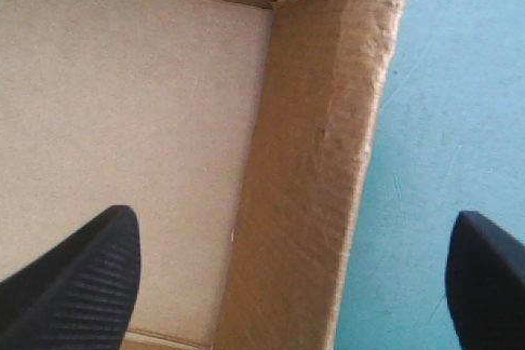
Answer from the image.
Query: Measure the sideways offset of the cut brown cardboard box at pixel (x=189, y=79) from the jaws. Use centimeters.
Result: 5 to the left
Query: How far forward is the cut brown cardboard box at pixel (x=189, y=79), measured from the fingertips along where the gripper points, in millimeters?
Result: 151
